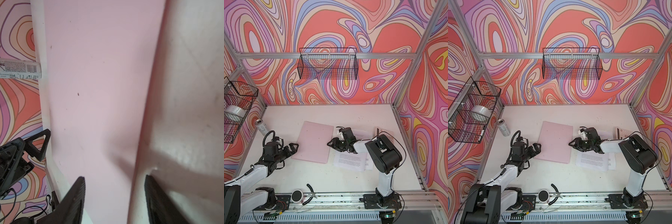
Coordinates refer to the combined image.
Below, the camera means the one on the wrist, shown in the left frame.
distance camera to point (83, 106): 5 inches.
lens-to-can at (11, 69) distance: 15 inches.
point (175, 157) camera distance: 3 inches.
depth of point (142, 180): 4 inches.
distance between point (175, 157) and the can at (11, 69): 19 inches.
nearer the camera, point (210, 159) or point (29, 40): Point (210, 159).
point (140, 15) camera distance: 3 inches.
